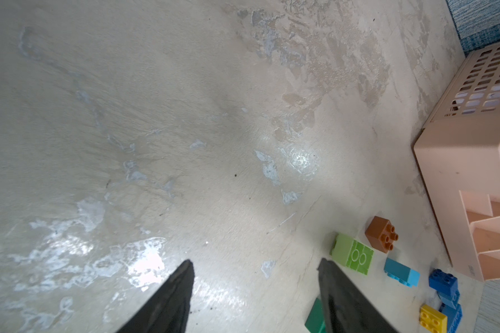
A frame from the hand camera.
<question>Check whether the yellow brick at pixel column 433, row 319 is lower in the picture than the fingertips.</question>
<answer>Yes.</answer>
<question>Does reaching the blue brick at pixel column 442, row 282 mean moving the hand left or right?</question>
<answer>Right.</answer>
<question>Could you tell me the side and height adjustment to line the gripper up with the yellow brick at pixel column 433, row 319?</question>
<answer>302 mm to the right, 290 mm down.</answer>
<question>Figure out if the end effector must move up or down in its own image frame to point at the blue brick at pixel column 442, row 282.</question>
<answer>Down.</answer>
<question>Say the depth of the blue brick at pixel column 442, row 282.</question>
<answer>Roughly 341 mm.</answer>
